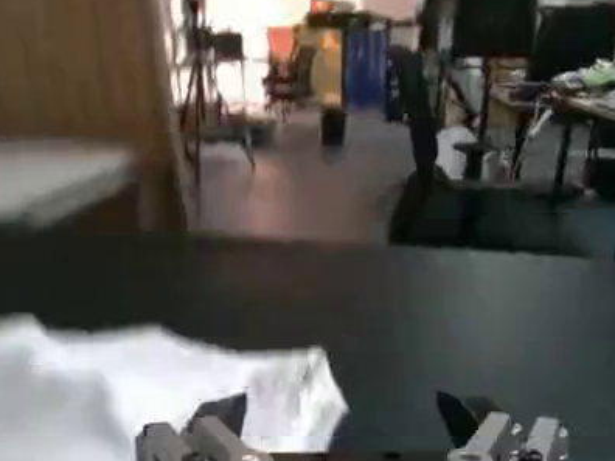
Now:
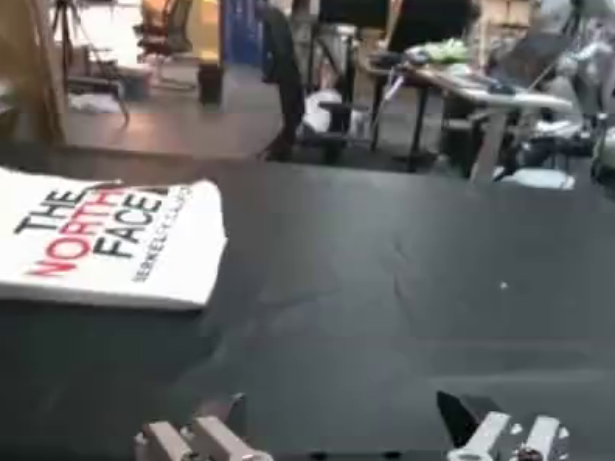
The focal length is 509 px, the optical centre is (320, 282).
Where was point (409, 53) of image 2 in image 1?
[557, 81]
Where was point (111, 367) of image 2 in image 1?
out of view
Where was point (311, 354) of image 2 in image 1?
out of view
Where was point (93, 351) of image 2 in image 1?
out of view
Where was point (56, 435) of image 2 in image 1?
out of view
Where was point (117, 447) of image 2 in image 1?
out of view
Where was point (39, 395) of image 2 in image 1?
out of view
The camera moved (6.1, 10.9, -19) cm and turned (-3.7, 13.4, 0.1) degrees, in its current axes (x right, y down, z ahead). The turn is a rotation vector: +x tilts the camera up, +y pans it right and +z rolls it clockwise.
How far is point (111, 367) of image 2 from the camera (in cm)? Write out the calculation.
Match in image 1: out of view, so can't triangulate
Depth ≈ 34.0 cm
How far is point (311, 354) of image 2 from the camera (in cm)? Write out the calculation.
Match in image 1: out of view, so can't triangulate
Depth ≈ 37.1 cm
